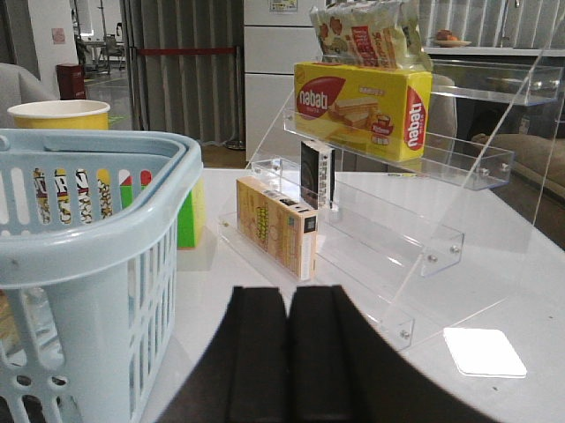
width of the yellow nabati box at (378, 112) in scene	91 millimetres.
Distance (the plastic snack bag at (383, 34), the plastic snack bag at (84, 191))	350 millimetres.
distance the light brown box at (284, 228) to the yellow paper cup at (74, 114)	288 millimetres.
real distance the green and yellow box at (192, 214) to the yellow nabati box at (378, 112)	266 millimetres.
